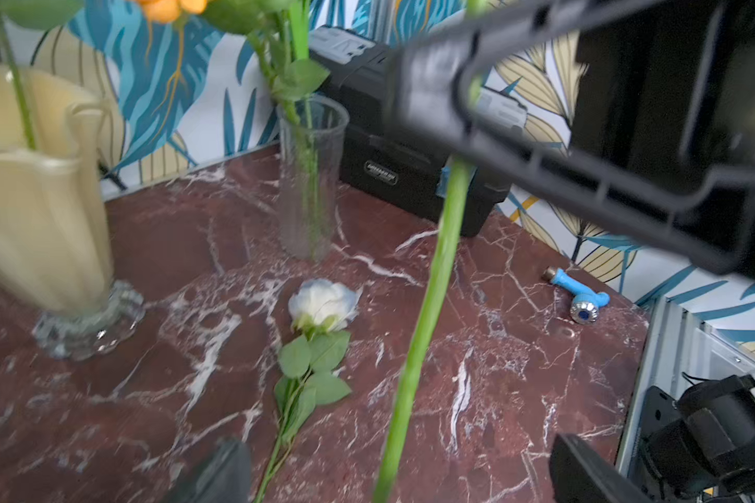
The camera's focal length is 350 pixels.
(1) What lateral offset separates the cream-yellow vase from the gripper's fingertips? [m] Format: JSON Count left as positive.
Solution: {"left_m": 0.253}
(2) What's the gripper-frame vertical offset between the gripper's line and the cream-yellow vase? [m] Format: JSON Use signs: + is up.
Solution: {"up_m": 0.012}
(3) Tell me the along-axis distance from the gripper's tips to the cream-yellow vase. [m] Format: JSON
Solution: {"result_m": 0.154}
